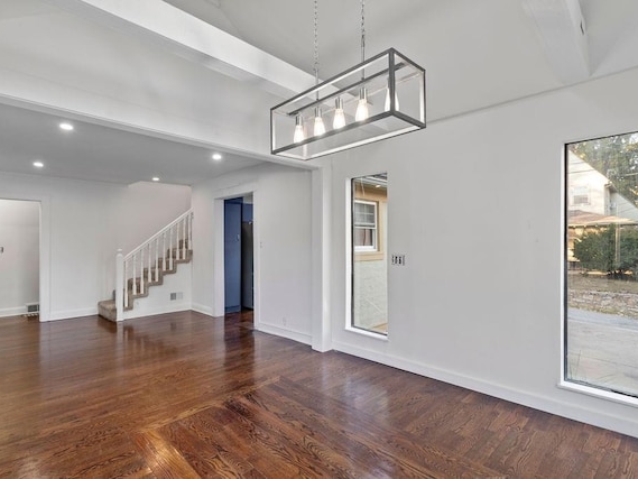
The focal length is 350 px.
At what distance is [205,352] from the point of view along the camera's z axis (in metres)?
4.49

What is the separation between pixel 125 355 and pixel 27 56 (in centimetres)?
339

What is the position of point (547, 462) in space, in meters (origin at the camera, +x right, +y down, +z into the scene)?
(1.49, 1.45, 2.27)

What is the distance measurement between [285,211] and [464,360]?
313 cm

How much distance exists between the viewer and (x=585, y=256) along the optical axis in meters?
2.84

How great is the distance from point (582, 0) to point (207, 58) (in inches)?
96.1

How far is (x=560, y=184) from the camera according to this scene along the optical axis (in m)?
2.84

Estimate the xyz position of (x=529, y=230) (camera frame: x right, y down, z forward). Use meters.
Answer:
(1.80, -0.08, 2.99)

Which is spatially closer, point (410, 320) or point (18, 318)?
point (410, 320)

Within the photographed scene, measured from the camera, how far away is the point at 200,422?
278 cm

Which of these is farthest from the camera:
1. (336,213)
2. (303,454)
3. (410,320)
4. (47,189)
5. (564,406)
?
(47,189)

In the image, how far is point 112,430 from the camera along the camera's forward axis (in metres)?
2.66

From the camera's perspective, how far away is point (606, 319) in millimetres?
2777

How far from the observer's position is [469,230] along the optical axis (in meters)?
3.33

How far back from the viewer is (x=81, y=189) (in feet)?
22.4

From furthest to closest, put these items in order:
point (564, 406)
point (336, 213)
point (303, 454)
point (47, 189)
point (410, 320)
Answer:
1. point (47, 189)
2. point (336, 213)
3. point (410, 320)
4. point (564, 406)
5. point (303, 454)

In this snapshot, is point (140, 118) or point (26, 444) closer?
point (26, 444)

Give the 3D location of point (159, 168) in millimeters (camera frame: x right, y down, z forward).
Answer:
(-2636, -1170, 5794)

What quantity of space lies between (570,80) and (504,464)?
282 centimetres

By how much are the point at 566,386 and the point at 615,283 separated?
903 mm

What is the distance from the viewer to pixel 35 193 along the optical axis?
20.5 feet

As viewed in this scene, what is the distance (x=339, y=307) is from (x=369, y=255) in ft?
2.63
